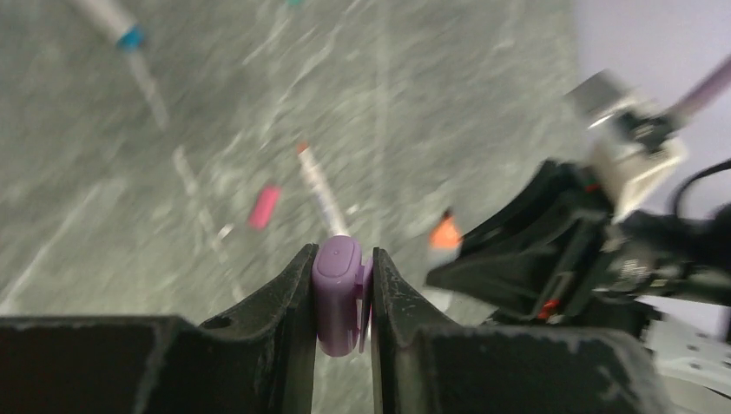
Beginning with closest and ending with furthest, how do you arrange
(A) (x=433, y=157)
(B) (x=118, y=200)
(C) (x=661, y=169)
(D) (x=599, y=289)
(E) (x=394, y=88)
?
1. (C) (x=661, y=169)
2. (B) (x=118, y=200)
3. (D) (x=599, y=289)
4. (E) (x=394, y=88)
5. (A) (x=433, y=157)

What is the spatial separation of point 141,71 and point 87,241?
0.344ft

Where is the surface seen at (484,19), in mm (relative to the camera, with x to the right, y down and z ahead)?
(135, -214, 425)

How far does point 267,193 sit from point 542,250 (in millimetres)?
189

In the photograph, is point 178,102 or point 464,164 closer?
point 178,102

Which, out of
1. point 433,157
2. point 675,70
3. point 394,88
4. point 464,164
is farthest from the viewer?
point 675,70

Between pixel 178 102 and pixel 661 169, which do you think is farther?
pixel 178 102

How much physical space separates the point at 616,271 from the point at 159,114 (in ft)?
0.987

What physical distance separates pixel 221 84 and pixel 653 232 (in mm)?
296

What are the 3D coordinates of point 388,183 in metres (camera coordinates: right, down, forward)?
(0.022, -0.022, 0.356)

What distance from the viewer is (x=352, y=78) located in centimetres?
31.9

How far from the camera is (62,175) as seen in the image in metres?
0.203

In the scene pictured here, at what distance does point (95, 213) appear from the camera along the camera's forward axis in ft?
0.703

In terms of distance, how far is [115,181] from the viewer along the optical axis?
0.219 metres

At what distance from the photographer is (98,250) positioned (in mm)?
216

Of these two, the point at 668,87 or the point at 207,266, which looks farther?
the point at 668,87

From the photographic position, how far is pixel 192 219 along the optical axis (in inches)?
9.76

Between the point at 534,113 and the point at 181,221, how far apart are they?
46.6 cm

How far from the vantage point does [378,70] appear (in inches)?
13.22

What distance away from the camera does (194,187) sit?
0.247 m

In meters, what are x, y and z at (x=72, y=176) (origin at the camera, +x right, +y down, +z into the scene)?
(-0.163, -0.017, 0.206)

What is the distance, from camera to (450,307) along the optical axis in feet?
1.422

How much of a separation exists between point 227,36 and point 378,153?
0.508 ft
